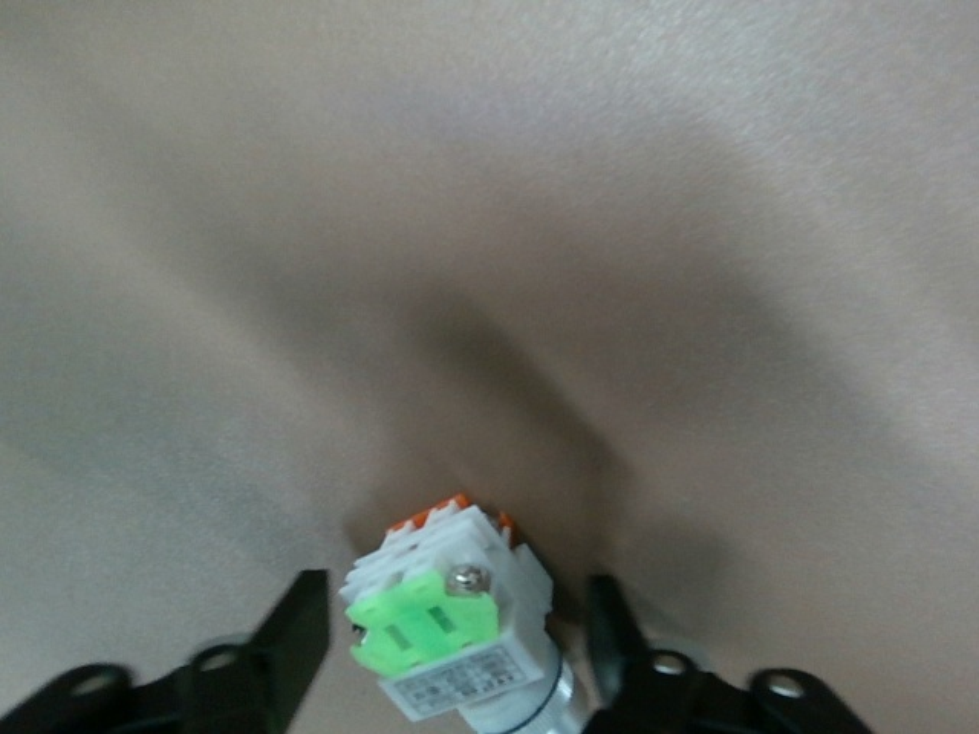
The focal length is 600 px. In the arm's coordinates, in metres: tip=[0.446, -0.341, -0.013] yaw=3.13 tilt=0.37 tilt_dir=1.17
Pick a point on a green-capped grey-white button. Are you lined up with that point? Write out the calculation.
Green-capped grey-white button: at (452, 633)
Going straight down, the gripper lands at: (457, 597)
Error right in the image ≈ 0.007 m
Error up in the image ≈ 0.022 m, ignoring height (the point only appears below the landing spot because of the viewpoint)
Image right, in the arm's axes = (cos(yaw), sin(yaw)) = (cos(3.13), sin(3.13)) = (-1.000, 0.012)
Image up, in the arm's axes = (-sin(yaw), cos(yaw)) = (-0.012, -1.000)
Move = error right · image right + error up · image up = 0.007 · (-1.000, 0.012) + 0.022 · (-0.012, -1.000) = (-0.007, -0.022) m
New position = tip + move = (0.446, -0.341) + (-0.007, -0.022) = (0.439, -0.363) m
Distance to move = √((-0.007)² + (-0.022)²) = 0.023 m
Lined up (within 0.02 m)? 0.023 ≥ 0.02, so no
